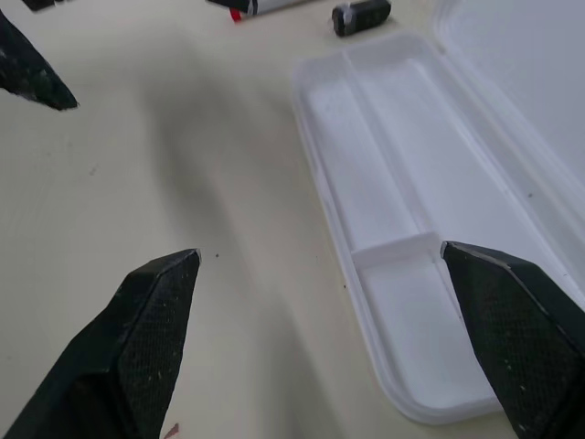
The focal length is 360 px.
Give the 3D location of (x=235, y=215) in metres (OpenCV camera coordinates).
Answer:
(-0.027, -0.002, 0.187)

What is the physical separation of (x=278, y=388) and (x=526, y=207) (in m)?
0.14

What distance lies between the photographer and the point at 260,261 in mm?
169

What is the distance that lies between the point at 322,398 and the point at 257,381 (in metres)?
0.03

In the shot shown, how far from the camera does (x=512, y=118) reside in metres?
0.19

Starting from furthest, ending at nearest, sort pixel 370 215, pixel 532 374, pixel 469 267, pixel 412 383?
pixel 370 215 → pixel 412 383 → pixel 469 267 → pixel 532 374

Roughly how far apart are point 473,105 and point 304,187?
4.25 inches

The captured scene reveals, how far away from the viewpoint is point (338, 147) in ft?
0.66

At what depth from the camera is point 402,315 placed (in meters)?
0.14

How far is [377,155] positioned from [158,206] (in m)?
0.12

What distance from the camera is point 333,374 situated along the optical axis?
13.8 cm

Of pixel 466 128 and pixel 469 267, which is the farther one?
pixel 466 128

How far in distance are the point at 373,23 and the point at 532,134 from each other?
136mm

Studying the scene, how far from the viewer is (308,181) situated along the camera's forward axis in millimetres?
191

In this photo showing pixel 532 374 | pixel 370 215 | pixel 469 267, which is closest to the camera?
pixel 532 374

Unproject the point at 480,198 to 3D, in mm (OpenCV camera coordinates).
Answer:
(92, -10, 171)

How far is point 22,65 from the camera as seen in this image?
10.6cm

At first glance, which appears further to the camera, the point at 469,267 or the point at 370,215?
the point at 370,215

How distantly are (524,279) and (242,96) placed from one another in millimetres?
207

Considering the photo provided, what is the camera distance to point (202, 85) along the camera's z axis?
253mm

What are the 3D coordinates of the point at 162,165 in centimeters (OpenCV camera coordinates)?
(-7.6, -3.3, 21.7)

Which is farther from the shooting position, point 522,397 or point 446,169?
point 446,169

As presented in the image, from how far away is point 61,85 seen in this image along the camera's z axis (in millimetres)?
109
